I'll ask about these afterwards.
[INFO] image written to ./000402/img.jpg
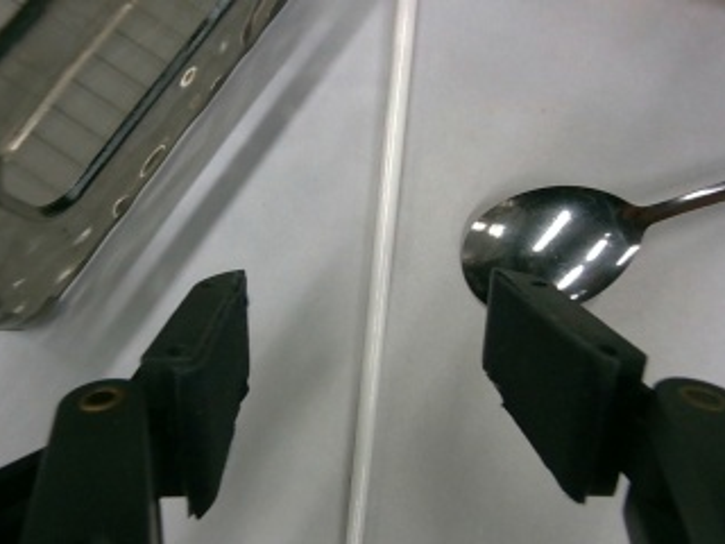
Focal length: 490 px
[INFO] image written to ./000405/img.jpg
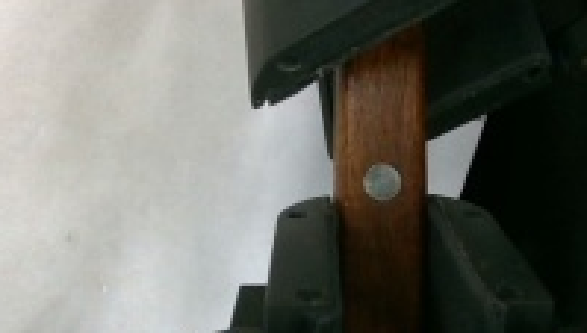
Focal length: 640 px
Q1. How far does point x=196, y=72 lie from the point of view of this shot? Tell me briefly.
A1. Relative to the camera, point x=196, y=72 sits at a depth of 15.7 cm.

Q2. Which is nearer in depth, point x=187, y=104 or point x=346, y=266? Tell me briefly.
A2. Point x=187, y=104 and point x=346, y=266 differ in depth, and the closer of them is point x=346, y=266.

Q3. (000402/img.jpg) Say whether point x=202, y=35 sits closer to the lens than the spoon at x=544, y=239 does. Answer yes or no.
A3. yes

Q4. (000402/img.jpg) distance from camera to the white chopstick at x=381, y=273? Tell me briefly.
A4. Looking through the camera, the white chopstick at x=381, y=273 is about 15.2 cm away.

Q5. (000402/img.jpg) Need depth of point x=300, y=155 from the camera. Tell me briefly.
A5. Seen from the camera, point x=300, y=155 lies at a depth of 15.4 cm.

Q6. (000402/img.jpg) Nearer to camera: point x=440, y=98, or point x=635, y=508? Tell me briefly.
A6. Of point x=635, y=508 and point x=440, y=98, the one nearer the lens is point x=635, y=508.

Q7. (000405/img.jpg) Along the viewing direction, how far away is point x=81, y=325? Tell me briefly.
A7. Point x=81, y=325 lies at roughly 14.9 cm from the camera.

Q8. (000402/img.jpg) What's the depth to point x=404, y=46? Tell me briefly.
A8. Point x=404, y=46 sits 16.3 cm from the camera.

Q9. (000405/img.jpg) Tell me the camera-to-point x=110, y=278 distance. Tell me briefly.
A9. The camera is separated from point x=110, y=278 by 15.1 cm.

